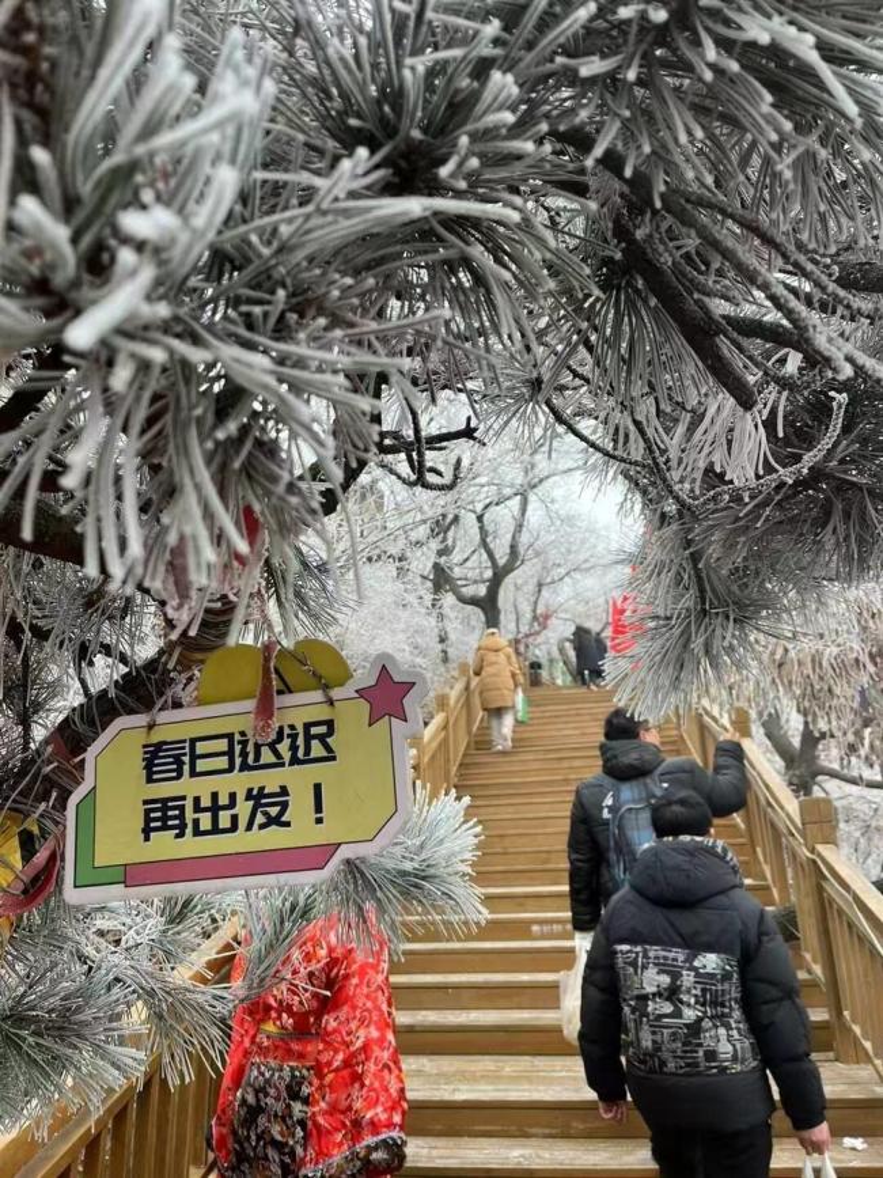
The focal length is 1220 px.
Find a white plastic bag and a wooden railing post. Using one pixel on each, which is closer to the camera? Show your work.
White plastic bag: pixel (572, 993), depth ~ 371.3 cm
Wooden railing post: pixel (817, 917), depth ~ 471.1 cm
Comparison: 371.3 < 471.1
Closer: white plastic bag
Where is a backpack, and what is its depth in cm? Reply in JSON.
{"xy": [631, 824], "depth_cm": 404.8}
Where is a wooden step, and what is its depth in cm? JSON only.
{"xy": [512, 1031], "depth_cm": 473.7}
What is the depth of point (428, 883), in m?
2.412
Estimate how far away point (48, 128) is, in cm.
147.4
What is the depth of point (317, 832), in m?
1.898
